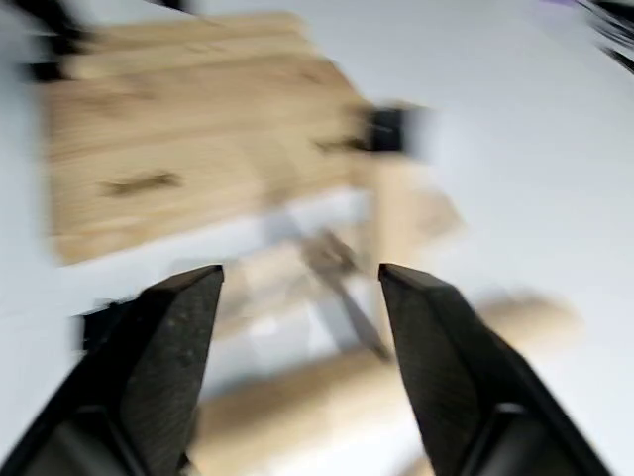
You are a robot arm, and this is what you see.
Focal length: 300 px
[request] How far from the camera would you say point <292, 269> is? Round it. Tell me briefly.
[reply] Somewhere near 18 cm.
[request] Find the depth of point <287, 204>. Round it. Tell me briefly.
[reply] 20 cm, roughly.
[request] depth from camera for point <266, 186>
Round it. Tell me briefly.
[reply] 18 cm or so.
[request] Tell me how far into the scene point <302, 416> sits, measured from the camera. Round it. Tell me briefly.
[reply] 12 cm, roughly.
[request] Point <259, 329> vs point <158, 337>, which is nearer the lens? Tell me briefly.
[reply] Point <158, 337>, it seems.
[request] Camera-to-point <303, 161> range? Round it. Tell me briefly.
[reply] Somewhere near 19 cm.
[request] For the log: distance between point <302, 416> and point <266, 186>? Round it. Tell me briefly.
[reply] approx 12 cm
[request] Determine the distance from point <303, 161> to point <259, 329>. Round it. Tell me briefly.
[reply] approx 11 cm
